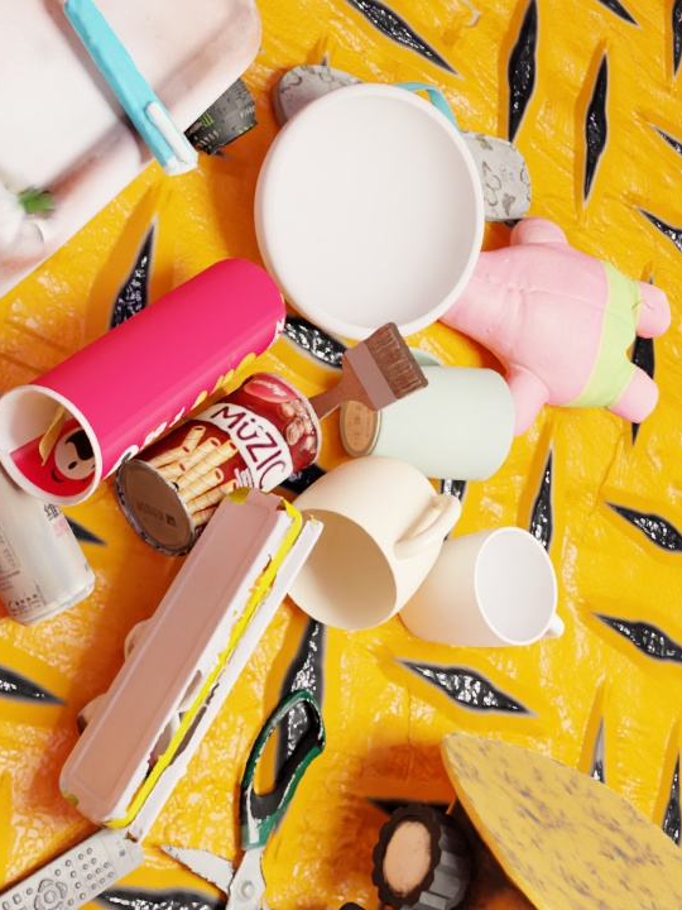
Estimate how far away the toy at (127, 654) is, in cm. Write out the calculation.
Endpoints: (150, 620), (83, 731)
Actual size ≈ 8.0 cm
Size in pixels = √((150 - 83)² + (731 - 620)²) = 130 px
Focal length ≈ 1160 px
Depth = focal length × actual size / size in pixels = 1160 × 8.0 / 130 = 71.4 cm
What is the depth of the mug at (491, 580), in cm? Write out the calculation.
Endpoints: (400, 620), (562, 620)
Actual size ≈ 11.6 cm
Size in pixels = 562 - 400 = 162 px
Depth = focal length × actual size / size in pixels = 1160 × 11.6 / 162 = 83.1 cm
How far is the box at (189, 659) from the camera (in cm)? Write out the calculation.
Endpoints: (291, 505), (76, 808)
Actual size ≈ 21.2 cm
Size in pixels = √((291 - 76)² + (808 - 505)²) = 372 px
Depth = focal length × actual size / size in pixels = 1160 × 21.2 / 372 = 66.1 cm
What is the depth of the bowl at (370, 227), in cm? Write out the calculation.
Endpoints: (360, 83), (359, 341)
Actual size ≈ 18.5 cm
Size in pixels = √((360 - 359)² + (341 - 83)²) = 258 px
Depth = focal length × actual size / size in pixels = 1160 × 18.5 / 258 = 83.2 cm
